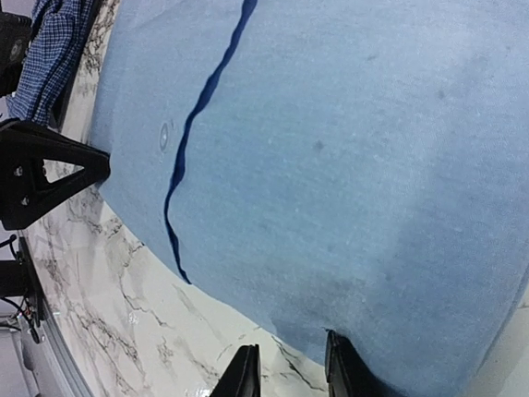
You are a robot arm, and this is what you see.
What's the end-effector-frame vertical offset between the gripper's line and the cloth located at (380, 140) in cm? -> 6.4cm up
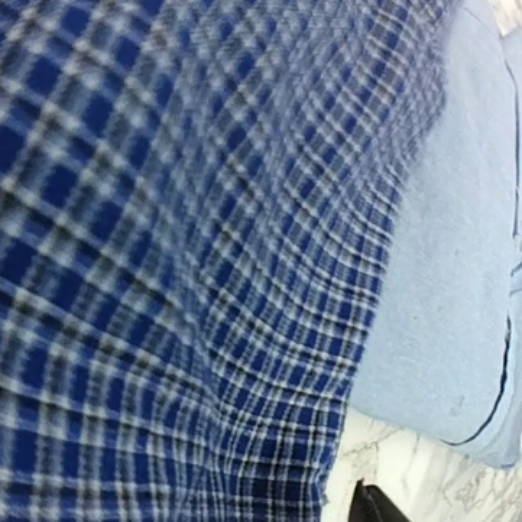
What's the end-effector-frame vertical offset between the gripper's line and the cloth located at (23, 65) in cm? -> 8.6cm up
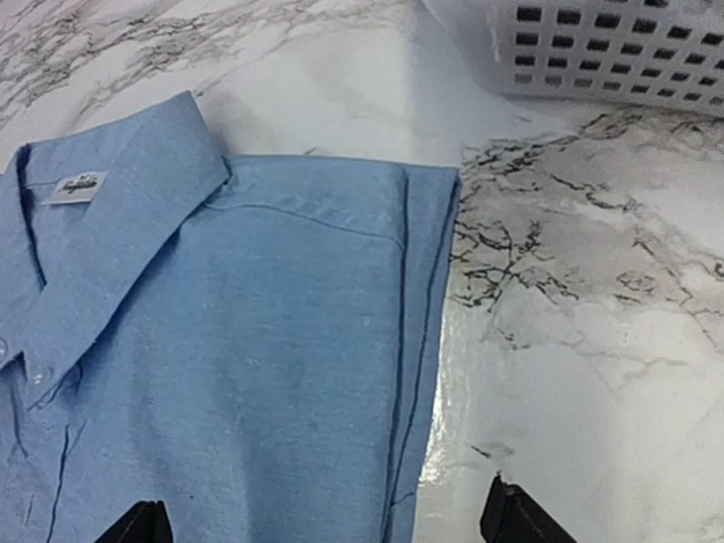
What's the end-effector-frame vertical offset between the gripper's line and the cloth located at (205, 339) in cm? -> 1.2cm up
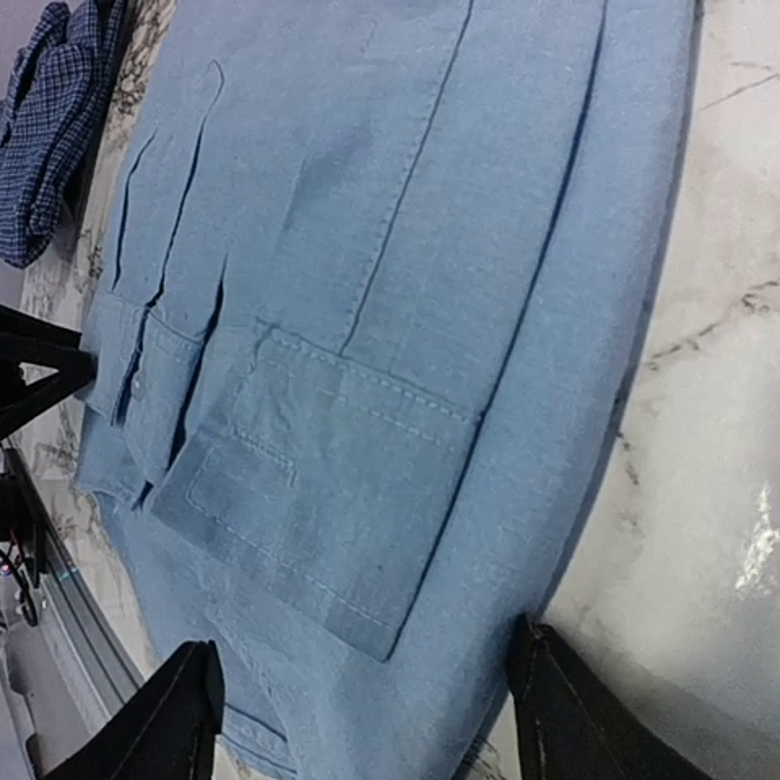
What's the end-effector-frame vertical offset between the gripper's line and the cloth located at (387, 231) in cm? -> 6.6cm up
